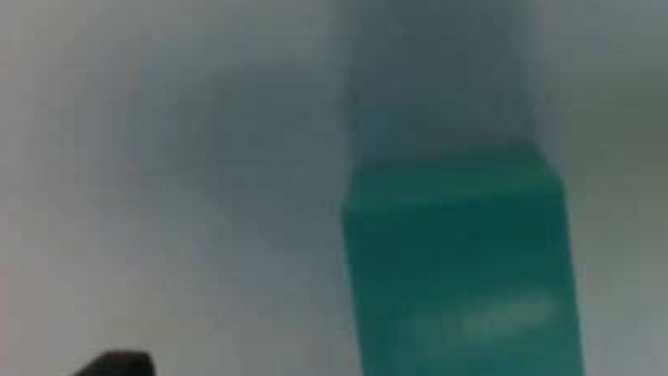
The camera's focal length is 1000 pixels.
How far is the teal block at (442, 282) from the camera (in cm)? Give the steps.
True size ~ 4.1 cm
Edge pixels: (353, 295), (570, 266)
Size in the image = sqrt((570 - 353)**2 + (295 - 266)**2) = 219 px
Distance = focal length * true size / size in the image = 1000 * 4.1 / 219 = 18.7 cm
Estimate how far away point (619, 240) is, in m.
0.233
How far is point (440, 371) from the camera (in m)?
0.190
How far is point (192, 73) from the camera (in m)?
0.222
